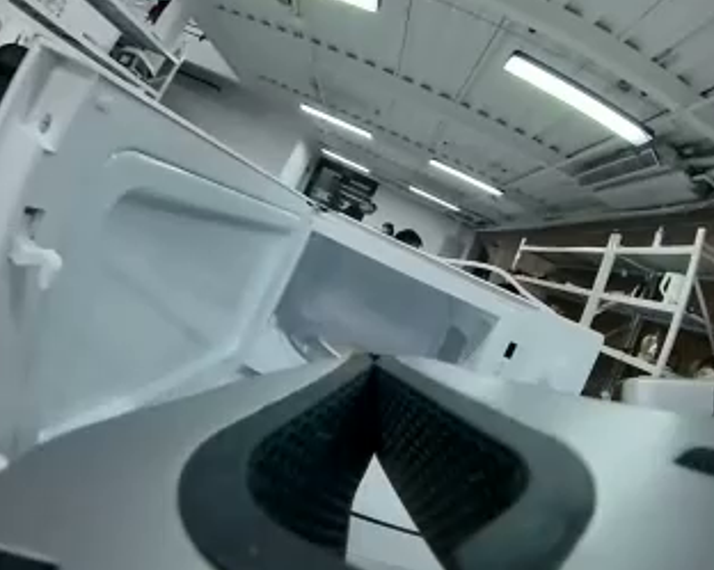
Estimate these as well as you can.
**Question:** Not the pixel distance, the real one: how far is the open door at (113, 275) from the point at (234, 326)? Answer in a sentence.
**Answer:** A string stretched from the open door at (113, 275) to the point at (234, 326) would measure 227 mm.

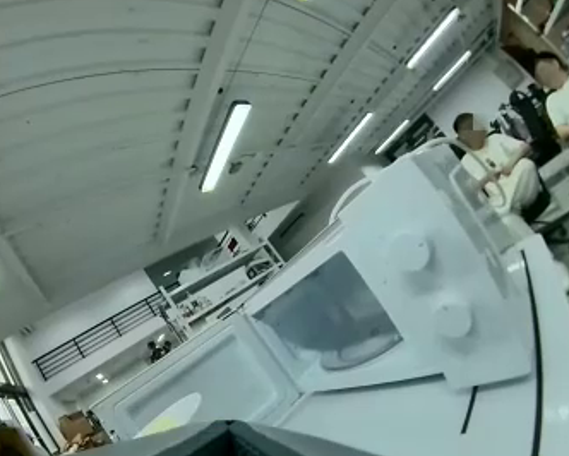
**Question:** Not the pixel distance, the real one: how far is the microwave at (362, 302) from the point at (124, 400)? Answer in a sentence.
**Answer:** A string stretched from the microwave at (362, 302) to the point at (124, 400) would measure 430 mm.

